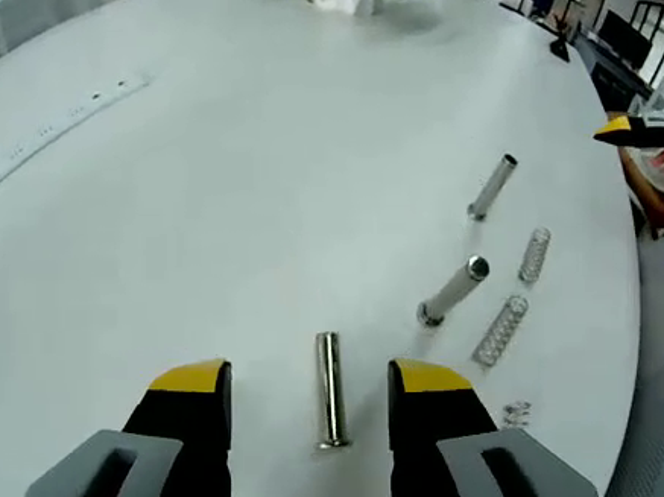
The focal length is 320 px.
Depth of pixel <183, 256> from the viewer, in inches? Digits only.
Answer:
7.1
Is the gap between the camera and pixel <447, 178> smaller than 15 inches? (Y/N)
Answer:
Y
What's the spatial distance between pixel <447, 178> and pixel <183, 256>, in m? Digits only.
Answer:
0.211
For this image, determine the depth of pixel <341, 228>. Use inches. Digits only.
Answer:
8.2
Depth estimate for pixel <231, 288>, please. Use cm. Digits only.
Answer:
17.5
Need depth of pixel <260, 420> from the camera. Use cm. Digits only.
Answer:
14.0
